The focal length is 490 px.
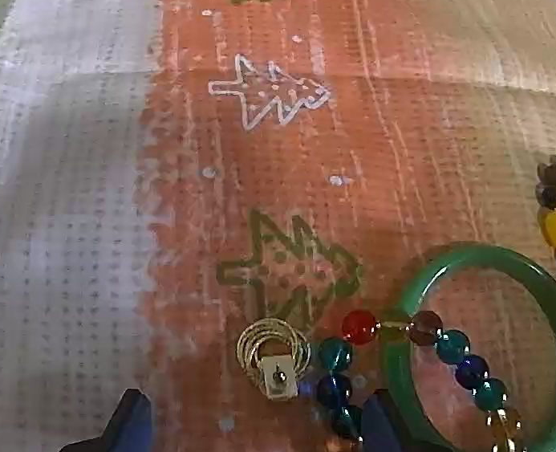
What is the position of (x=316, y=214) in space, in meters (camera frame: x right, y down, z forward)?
(0.012, -0.003, 0.149)

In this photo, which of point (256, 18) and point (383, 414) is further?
point (256, 18)

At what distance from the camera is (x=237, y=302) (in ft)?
0.433

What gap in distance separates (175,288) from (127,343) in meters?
0.020

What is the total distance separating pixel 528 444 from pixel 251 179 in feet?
0.387

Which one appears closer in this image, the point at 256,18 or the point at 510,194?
the point at 510,194

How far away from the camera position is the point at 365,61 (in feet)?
0.596

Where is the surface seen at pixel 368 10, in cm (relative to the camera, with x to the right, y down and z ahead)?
(3.9, -9.4, 19.7)

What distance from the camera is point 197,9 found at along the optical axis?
0.183m

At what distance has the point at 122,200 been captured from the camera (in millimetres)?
139

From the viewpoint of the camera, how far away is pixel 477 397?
12.1 centimetres

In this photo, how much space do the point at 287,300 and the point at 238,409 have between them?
33 millimetres

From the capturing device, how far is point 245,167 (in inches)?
5.97

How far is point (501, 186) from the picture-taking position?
165 mm

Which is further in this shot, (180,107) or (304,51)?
(304,51)

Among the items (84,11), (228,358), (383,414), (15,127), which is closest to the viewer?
(383,414)

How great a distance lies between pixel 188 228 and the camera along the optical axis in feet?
0.456

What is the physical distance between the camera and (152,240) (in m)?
0.135

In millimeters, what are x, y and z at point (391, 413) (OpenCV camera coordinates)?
(25, 39, 98)

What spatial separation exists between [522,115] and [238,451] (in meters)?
0.165

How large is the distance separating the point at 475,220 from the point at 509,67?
0.278ft

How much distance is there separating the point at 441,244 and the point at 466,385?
0.156 ft

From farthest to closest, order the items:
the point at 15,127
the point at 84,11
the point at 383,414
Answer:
the point at 84,11
the point at 15,127
the point at 383,414
